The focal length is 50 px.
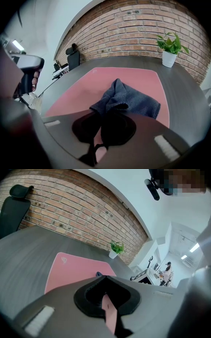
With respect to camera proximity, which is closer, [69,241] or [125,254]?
[69,241]

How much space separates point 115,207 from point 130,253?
0.879 meters

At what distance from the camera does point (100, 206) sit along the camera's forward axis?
0.476 m

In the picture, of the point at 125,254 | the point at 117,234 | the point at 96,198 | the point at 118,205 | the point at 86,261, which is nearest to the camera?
the point at 86,261

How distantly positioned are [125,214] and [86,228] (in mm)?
561

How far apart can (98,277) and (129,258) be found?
4.008 feet

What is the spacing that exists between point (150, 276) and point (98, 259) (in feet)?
1.334

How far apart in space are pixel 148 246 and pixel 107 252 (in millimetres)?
1001

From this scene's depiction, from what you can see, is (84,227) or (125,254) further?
(125,254)

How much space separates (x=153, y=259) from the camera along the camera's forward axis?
86.43 inches

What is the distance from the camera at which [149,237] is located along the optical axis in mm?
982

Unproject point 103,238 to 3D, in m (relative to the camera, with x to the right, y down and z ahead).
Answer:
(-0.024, -0.193, 0.708)

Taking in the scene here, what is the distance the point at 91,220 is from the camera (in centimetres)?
53.3

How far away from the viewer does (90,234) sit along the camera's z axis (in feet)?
2.007

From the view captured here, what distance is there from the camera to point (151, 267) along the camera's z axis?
2721 mm

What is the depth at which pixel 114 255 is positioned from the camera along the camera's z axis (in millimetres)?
653

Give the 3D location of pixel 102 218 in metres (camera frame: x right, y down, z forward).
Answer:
(-0.034, -0.399, 0.562)

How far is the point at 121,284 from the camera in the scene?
2.89 inches

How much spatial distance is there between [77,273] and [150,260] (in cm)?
221.6

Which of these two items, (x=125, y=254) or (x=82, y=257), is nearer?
(x=82, y=257)

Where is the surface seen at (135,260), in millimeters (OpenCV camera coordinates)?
(725, 178, 1260)

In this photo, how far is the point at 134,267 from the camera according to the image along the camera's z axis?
1.224 metres

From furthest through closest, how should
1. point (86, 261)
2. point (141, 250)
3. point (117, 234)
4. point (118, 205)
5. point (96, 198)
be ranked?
point (141, 250) > point (117, 234) > point (118, 205) > point (96, 198) > point (86, 261)
